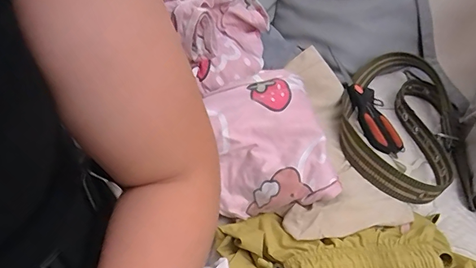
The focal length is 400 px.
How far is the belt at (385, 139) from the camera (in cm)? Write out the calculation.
Edge pixels: (403, 52), (403, 202)
Actual span ≈ 23.6 cm
Span in the image = 202 − 52 = 150 px
Distance from the camera = focal length × actual span ÷ span in the image = 400 × 23.6 ÷ 150 = 62.9 cm
